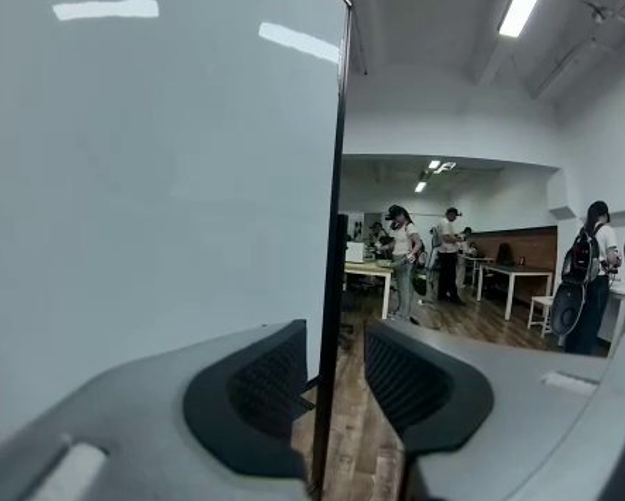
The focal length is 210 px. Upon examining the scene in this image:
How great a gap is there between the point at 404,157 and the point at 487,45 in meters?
1.765

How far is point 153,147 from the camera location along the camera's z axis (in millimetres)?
172

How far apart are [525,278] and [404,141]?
10.662 ft

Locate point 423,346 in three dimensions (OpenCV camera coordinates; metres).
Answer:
(0.042, 0.038, 0.074)

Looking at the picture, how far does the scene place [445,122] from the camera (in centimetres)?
209.2

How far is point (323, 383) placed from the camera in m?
0.431

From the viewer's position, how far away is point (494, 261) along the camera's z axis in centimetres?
353.0

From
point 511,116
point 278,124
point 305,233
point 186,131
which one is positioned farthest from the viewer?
point 511,116

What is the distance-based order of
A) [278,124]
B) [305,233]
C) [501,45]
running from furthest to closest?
[501,45], [305,233], [278,124]

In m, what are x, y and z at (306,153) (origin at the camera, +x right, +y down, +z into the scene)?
(-0.011, -0.157, 0.322)

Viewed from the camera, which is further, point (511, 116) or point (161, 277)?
point (511, 116)

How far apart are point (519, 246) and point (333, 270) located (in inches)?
183.91

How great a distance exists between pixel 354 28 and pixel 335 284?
286.3cm

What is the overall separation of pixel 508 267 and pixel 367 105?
11.647ft

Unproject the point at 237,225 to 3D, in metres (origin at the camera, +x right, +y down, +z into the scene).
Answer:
(-0.093, -0.030, 0.257)

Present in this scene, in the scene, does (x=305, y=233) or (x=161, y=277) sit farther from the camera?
(x=305, y=233)

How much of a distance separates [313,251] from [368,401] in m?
1.517

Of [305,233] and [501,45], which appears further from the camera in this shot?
[501,45]

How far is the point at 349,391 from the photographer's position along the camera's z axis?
1.476 meters

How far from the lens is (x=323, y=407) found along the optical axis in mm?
437

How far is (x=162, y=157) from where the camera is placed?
0.596 feet

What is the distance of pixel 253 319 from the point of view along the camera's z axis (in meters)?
0.290

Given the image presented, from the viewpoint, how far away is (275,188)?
29.0 cm
